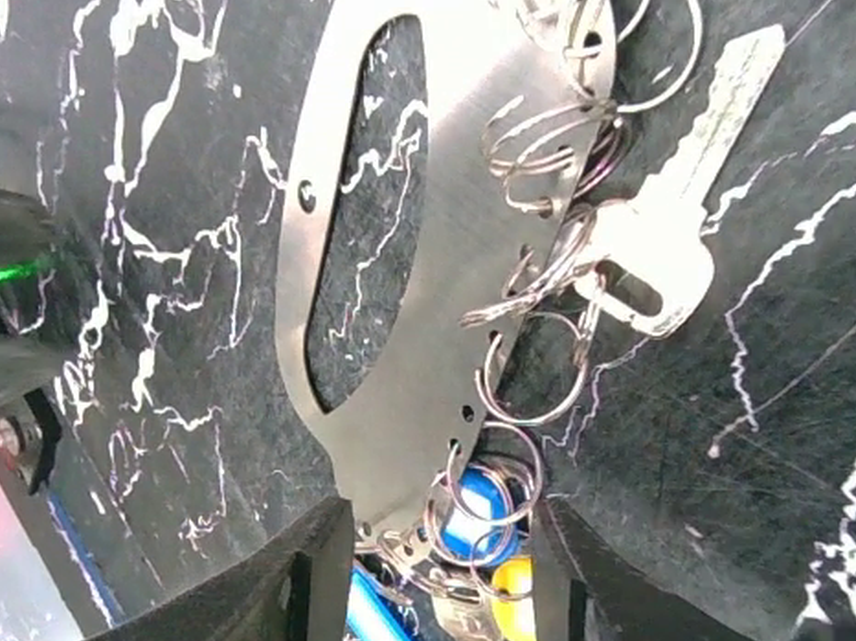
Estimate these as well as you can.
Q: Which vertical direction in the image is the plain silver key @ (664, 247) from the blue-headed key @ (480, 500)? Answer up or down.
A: up
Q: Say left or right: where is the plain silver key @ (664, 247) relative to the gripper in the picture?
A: right
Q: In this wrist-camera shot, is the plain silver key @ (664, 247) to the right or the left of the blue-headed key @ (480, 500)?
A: right
